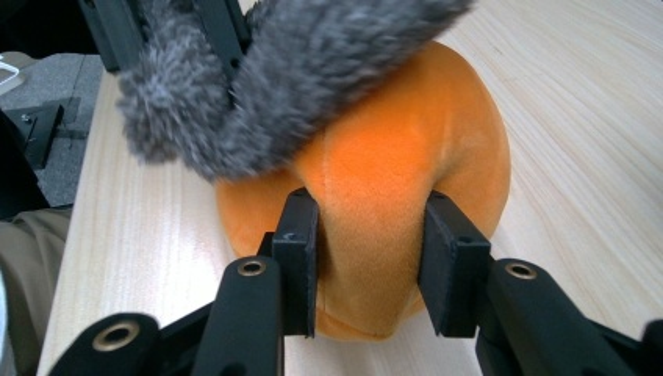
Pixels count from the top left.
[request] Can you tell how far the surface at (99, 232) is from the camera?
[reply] around 7.3 inches
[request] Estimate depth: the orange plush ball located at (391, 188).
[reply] around 3.1 inches
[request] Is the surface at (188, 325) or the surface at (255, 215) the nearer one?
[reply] the surface at (188, 325)
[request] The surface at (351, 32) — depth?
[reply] around 2.8 inches
